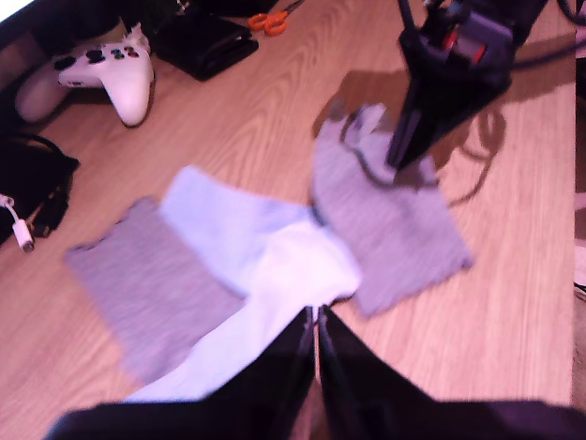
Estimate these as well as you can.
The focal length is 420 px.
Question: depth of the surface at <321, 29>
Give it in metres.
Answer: 0.526m.

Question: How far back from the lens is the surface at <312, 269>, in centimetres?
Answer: I'd estimate 29.3cm.

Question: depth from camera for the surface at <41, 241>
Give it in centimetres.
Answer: It's roughly 37.2cm from the lens.

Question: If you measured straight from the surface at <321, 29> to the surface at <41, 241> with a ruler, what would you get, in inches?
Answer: 15.3in or so.

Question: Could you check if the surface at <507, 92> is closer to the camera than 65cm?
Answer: Yep

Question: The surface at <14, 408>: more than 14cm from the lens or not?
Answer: Yep

